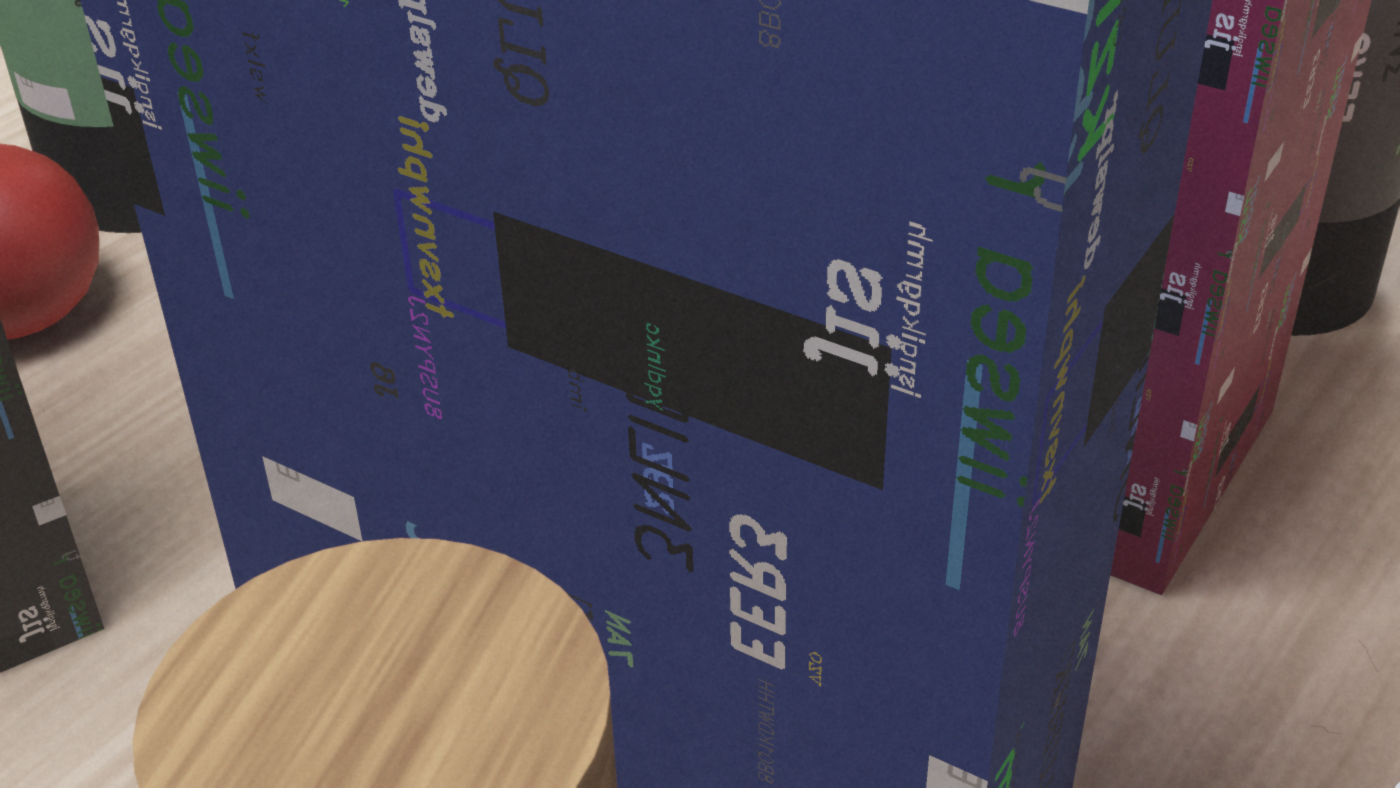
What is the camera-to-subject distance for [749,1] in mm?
235

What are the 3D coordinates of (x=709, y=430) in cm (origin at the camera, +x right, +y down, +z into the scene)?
(0.2, 0.6, 28.7)

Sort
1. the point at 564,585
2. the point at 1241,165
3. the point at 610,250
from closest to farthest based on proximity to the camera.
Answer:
the point at 610,250 < the point at 564,585 < the point at 1241,165

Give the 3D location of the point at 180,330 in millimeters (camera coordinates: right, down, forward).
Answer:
(-106, -13, 359)

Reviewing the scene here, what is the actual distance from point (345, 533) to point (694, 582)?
92 mm

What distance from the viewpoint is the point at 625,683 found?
13.46 inches

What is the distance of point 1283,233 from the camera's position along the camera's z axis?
1.360ft

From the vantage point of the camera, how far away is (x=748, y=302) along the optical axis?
266 mm

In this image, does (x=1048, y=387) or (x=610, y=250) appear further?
(x=610, y=250)

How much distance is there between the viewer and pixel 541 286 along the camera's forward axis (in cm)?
29.0

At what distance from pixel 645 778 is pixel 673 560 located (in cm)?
6.7

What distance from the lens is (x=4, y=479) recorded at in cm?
39.6

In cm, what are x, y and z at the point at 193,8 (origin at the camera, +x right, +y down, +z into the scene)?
(-8.7, -6.6, 29.9)

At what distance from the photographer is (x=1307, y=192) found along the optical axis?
42.4 cm

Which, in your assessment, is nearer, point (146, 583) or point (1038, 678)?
point (1038, 678)

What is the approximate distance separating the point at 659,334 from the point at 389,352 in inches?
2.61

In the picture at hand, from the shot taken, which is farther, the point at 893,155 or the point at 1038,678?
the point at 1038,678

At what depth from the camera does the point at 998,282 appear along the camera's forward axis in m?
0.238

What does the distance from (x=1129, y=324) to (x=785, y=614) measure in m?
0.077

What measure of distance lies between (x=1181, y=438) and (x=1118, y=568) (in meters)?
0.048

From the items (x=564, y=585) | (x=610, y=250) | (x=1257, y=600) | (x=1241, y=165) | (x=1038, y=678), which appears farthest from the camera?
(x=1257, y=600)

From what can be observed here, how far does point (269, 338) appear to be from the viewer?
0.342 m
